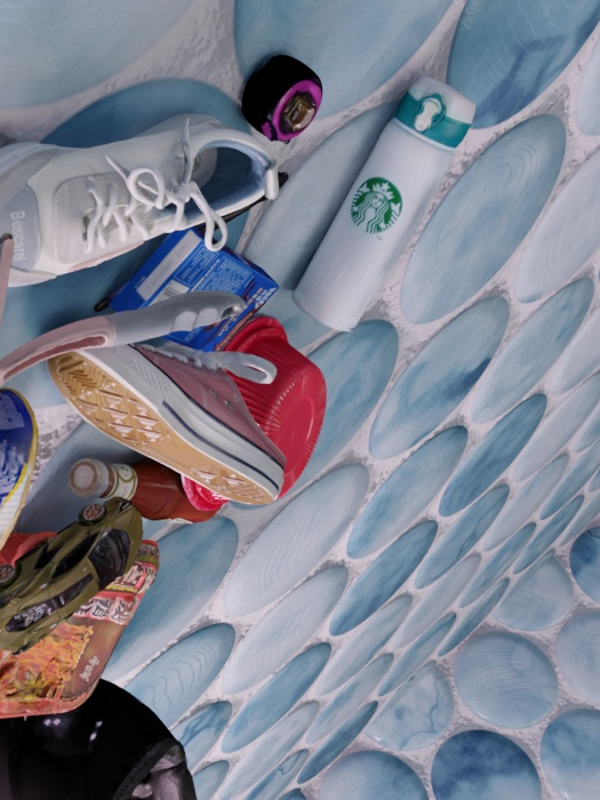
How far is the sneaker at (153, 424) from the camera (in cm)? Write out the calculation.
Edge pixels: (48, 361), (283, 486)
Real size parallel to the image plane ≈ 20.9 cm
Apparent size = √((283 − 48)² + (486 − 361)²) = 266 px
Focal length ≈ 1050 px
Distance from the camera = focal length × real size / apparent size = 1050 × 20.9 / 266 = 82.5 cm
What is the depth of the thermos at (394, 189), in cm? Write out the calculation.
Edge pixels: (450, 86), (320, 323)
Real size parallel to the image plane ≈ 23.5 cm
Apparent size = √((450 − 320)² + (323 − 86)²) = 270 px
Distance from the camera = focal length × real size / apparent size = 1050 × 23.5 / 270 = 91.4 cm
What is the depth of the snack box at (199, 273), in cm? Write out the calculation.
Edge pixels: (98, 309), (278, 285)
Real size parallel to the image plane ≈ 14.4 cm
Apparent size = √((278 − 98)² + (309 − 285)²) = 182 px
Distance from the camera = focal length × real size / apparent size = 1050 × 14.4 / 182 = 83.1 cm
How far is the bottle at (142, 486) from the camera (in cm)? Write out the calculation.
Edge pixels: (74, 463), (216, 512)
Real size parallel to the image plane ≈ 13.8 cm
Apparent size = √((216 − 74)² + (512 − 463)²) = 150 px
Distance from the camera = focal length × real size / apparent size = 1050 × 13.8 / 150 = 96.6 cm
